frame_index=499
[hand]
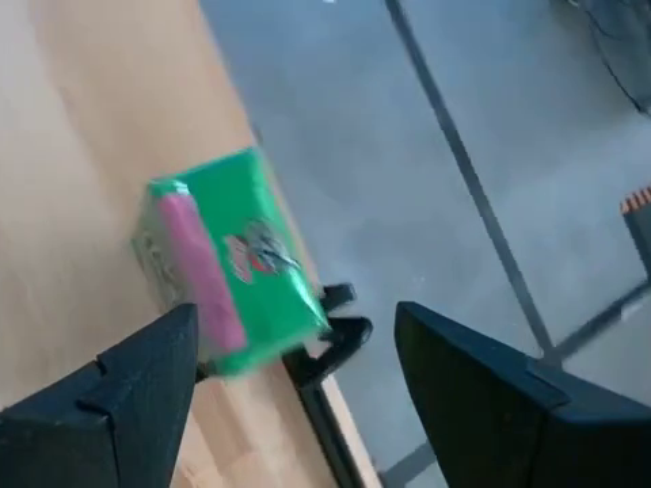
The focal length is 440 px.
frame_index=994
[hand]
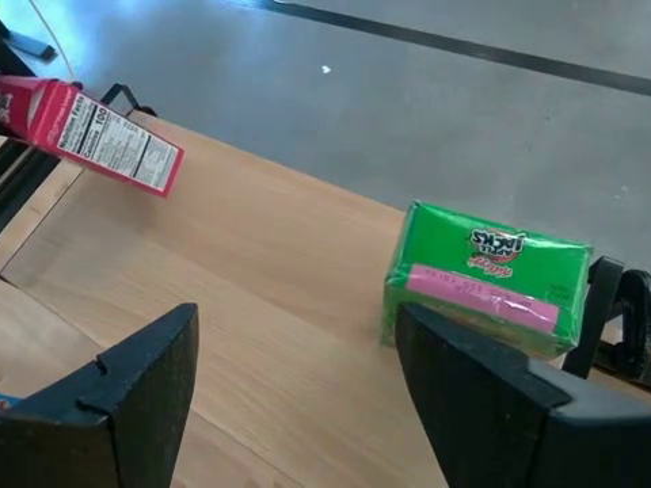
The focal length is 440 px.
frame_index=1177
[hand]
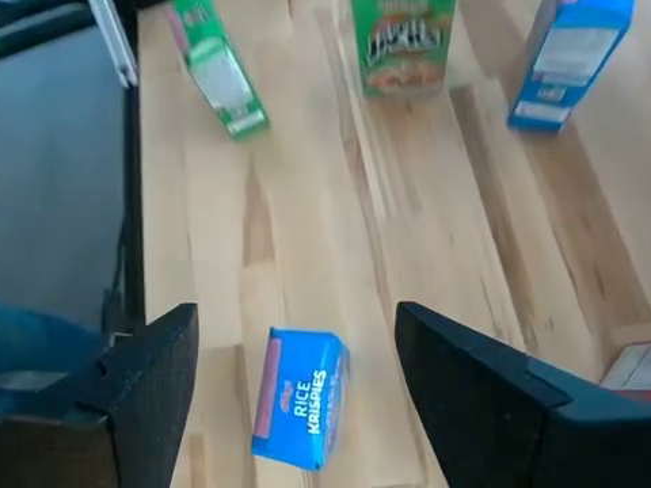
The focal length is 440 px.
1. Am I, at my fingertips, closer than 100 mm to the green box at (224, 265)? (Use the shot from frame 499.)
Yes
